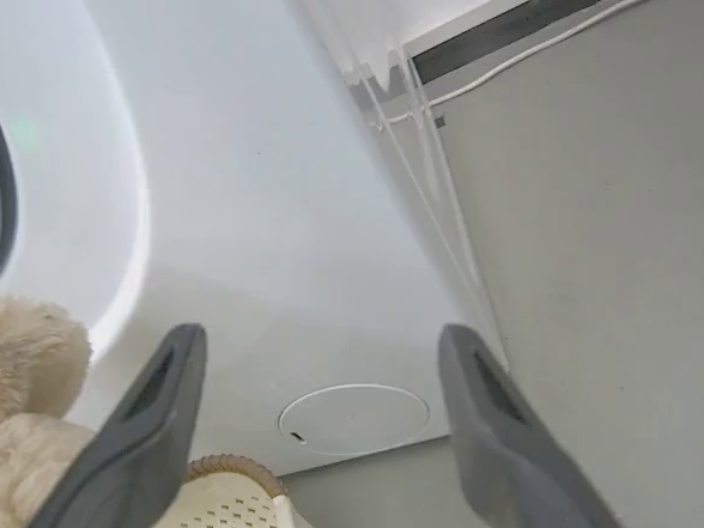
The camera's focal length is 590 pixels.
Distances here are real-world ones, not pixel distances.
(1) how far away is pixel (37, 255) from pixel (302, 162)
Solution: approx. 17.1 cm
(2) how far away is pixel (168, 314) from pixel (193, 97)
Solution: approx. 14.1 cm
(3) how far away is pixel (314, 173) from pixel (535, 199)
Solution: approx. 41.7 cm
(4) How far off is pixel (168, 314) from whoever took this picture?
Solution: approx. 33.2 cm
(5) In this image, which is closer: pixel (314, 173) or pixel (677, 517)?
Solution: pixel (314, 173)
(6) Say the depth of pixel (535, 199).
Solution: approx. 63.1 cm
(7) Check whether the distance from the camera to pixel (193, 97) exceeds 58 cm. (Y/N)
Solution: N
